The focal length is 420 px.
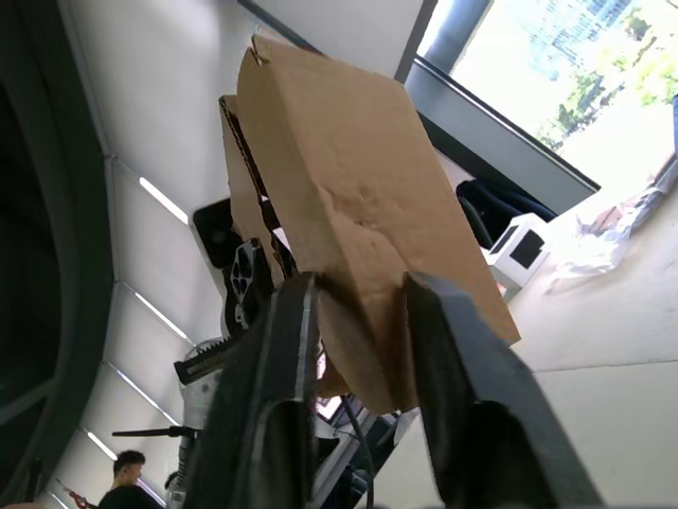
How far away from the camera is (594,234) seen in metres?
0.527

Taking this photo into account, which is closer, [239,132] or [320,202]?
[320,202]

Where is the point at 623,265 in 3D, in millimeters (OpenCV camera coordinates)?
(315, 15, 456)

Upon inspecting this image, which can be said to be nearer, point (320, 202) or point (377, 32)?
point (320, 202)

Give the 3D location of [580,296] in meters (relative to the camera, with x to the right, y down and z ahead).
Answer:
(0.288, 0.053, 0.495)

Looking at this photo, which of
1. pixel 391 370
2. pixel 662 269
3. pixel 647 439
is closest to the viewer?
pixel 391 370

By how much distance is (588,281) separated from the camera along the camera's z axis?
19.86 inches

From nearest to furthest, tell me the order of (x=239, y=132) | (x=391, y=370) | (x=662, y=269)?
(x=391, y=370), (x=239, y=132), (x=662, y=269)

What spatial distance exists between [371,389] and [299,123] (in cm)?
7.0

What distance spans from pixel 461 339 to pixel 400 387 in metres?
0.029

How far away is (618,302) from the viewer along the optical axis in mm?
415

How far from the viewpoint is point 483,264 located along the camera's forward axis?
0.129 metres

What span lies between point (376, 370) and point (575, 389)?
37.0 cm

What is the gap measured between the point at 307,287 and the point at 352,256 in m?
0.018

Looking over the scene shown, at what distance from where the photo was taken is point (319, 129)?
11.2 centimetres

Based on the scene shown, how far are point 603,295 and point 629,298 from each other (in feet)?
0.160

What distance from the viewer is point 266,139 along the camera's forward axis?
122mm

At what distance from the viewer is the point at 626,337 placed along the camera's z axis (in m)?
0.363

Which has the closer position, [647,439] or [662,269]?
[647,439]

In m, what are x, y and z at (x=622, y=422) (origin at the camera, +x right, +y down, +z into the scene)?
(0.207, 0.125, 0.301)

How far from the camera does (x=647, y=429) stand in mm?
276

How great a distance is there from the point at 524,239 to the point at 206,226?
588 mm

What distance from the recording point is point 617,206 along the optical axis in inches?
20.05
